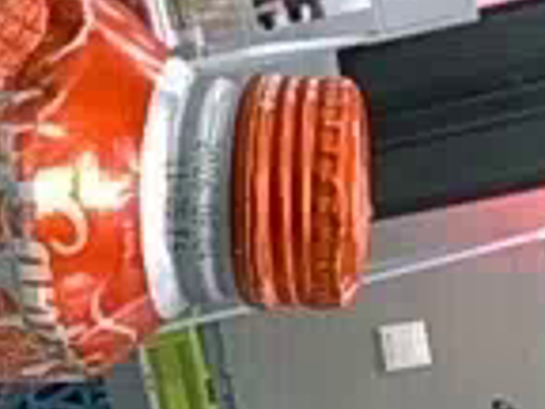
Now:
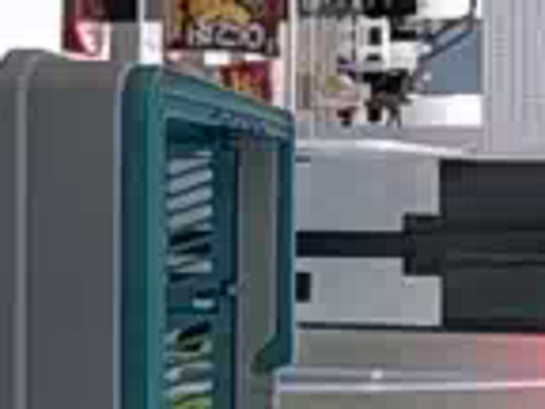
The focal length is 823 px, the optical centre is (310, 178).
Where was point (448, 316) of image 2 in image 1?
[378, 206]
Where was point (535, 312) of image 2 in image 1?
[463, 182]
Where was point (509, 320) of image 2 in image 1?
[439, 196]
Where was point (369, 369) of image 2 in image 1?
hidden
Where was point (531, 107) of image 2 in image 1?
out of view
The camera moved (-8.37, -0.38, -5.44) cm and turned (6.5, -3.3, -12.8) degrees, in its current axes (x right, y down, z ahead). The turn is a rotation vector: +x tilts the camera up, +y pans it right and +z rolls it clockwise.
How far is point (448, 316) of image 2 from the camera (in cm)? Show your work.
Same point in image 1: (378, 206)
Lens distortion: small
Corrected for the turn = (378, 206) rotated by (-6.5, 3.3, 12.8) degrees = (408, 320)
Disparity in x = 408 - 448 = -40 px
Pixels from centre = 408 - 310 = 98 px
Depth = (focal length · move right - pixels from centre · move ahead) / disparity = (823 · (-8.37) - 98 · (-5.44)) / (-40) = (-6888.51 - (-533.12)) / (-40) = -6355.39 / (-40) = 158.9 cm
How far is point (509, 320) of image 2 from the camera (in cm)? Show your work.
Same point in image 1: (439, 196)
Lens distortion: small
Corrected for the turn = (439, 196) rotated by (-6.5, 3.3, 12.8) degrees = (471, 324)
Disparity in x = 471 - 509 = -38 px
Pixels from centre = 471 - 310 = 161 px
Depth = (focal length · move right - pixels from centre · move ahead) / disparity = (823 · (-8.37) - 161 · (-5.44)) / (-38) = (-6888.51 - (-875.84)) / (-38) = -6012.67 / (-38) = 158.2 cm
